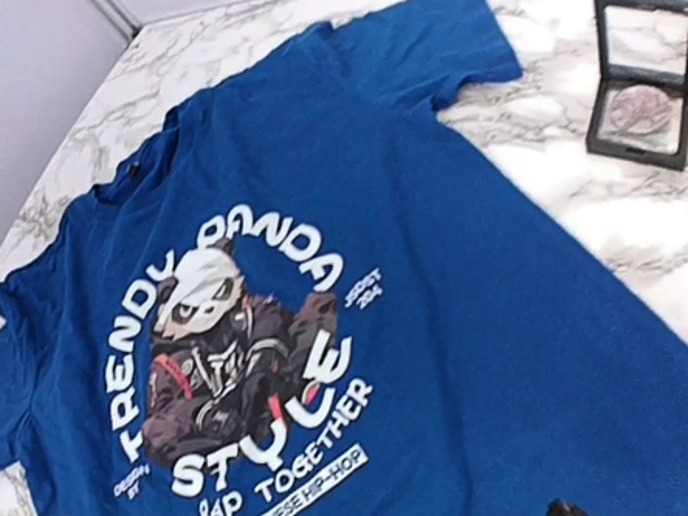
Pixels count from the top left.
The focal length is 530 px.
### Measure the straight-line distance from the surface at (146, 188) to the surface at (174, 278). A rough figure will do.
~12 centimeters

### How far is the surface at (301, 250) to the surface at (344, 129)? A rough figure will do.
~11 centimeters

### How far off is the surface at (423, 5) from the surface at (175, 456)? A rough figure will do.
~44 centimeters

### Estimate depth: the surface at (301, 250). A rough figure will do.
~38 centimeters

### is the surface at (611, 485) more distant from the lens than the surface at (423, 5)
Nope

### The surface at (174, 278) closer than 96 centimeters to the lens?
Yep

